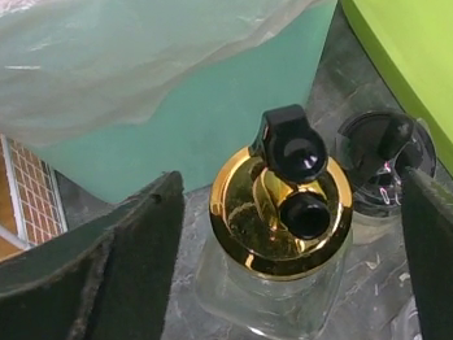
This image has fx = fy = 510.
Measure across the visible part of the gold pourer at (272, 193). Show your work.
Physical size ≈ 3.4 cm
Edges: (244, 150), (319, 266)
Size in pixels = √((319 − 244)² + (266 − 150)²) = 138 px
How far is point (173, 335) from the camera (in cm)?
34.8
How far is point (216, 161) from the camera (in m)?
0.338
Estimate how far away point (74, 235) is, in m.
0.099
